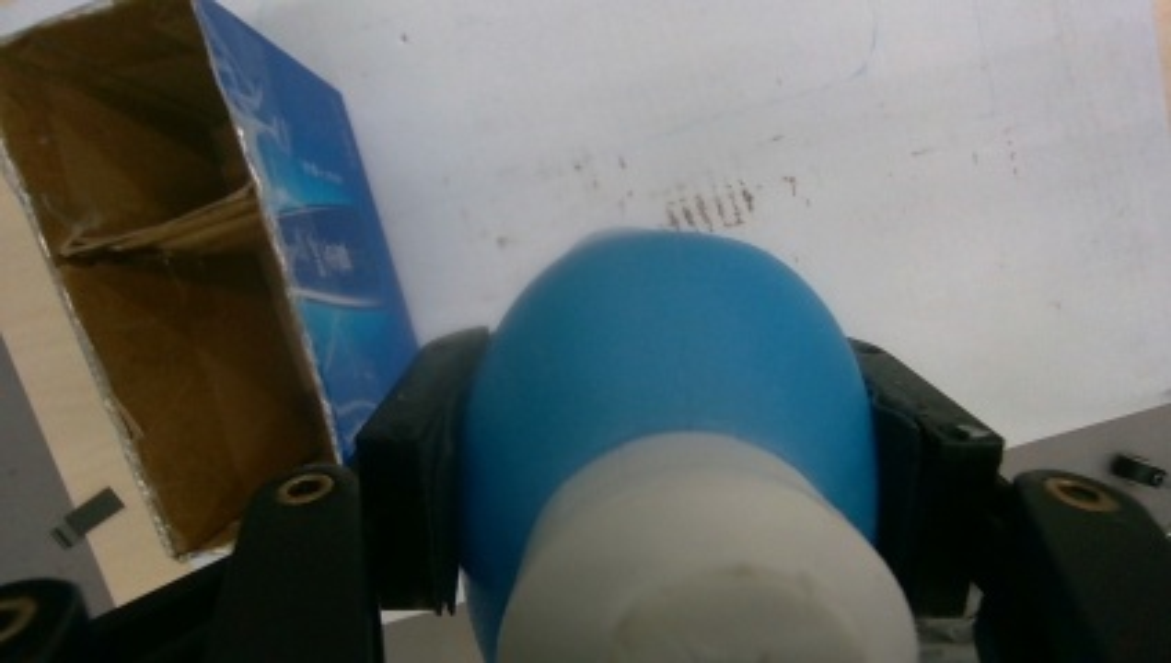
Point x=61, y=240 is 0.163 m above the work surface.
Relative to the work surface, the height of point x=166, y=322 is 0.122 m.
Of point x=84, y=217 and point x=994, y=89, point x=84, y=217 is higher.
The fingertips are 0.333 m off the work surface.
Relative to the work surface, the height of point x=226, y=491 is 0.127 m.
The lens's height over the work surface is 0.444 m.
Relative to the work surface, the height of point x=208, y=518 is 0.148 m.
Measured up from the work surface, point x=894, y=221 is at 0.000 m.
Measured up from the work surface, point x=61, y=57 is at 0.134 m.
